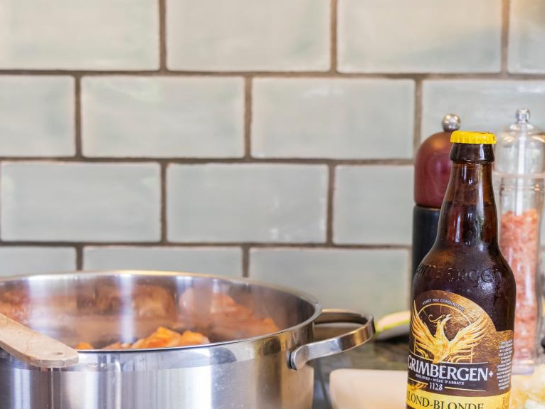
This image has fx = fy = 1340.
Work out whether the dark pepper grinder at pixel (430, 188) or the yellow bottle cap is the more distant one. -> dark pepper grinder
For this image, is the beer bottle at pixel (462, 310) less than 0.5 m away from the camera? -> nope
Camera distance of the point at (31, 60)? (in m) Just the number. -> 1.23
